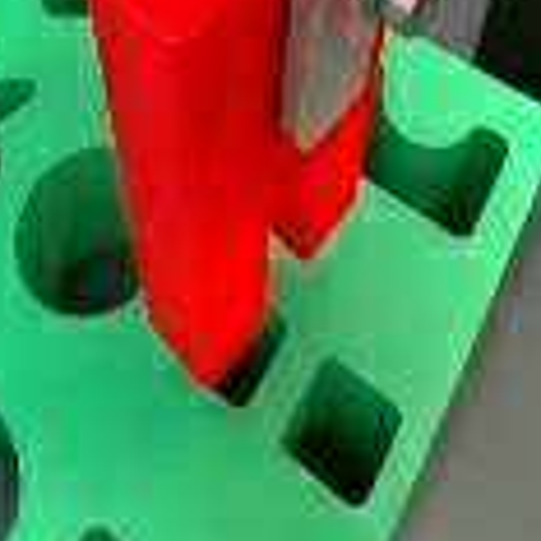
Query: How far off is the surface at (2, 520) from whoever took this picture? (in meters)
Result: 0.25 m
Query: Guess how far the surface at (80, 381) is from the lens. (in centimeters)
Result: 22 cm
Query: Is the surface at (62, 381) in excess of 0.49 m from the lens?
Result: No
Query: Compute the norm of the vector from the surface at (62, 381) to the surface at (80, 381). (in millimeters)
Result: 6 mm
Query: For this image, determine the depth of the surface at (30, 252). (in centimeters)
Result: 25 cm
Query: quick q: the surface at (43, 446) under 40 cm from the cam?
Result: Yes
